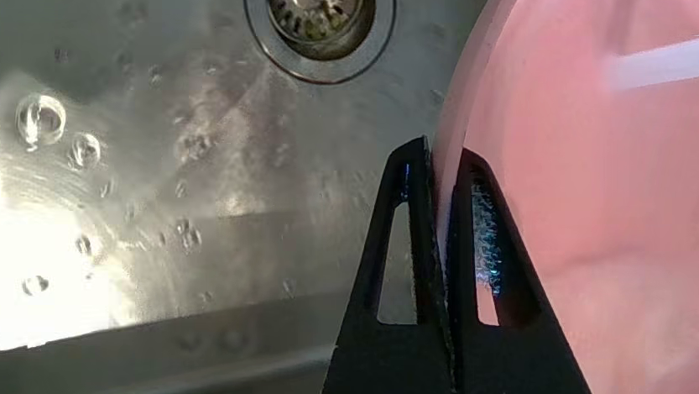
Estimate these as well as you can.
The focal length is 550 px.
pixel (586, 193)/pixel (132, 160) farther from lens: pixel (132, 160)
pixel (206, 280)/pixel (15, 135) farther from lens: pixel (206, 280)
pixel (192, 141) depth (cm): 33.3
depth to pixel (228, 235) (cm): 35.4
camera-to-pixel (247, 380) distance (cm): 37.3
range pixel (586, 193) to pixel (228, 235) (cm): 23.8
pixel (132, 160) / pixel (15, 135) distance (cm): 5.8
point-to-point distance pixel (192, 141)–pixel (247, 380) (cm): 16.5
